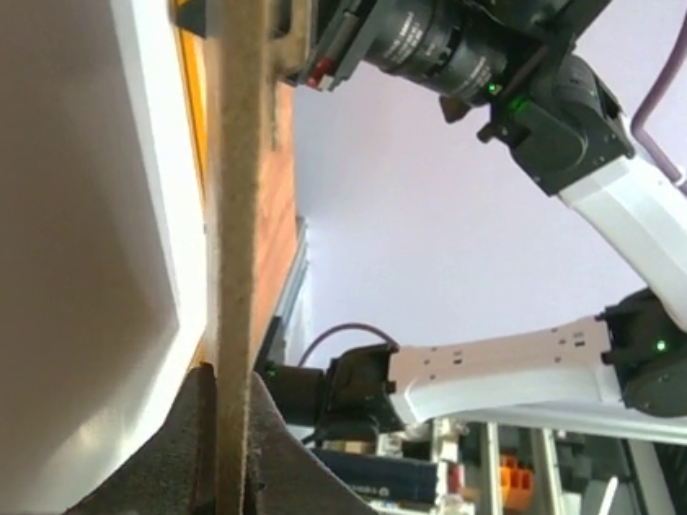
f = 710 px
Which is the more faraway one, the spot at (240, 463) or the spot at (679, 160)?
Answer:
It's the spot at (679, 160).
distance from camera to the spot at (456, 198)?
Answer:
It's about 0.958 m away.
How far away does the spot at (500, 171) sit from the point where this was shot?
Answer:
It's about 0.934 m away.
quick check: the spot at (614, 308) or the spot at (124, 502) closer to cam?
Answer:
The nearer one is the spot at (124, 502).
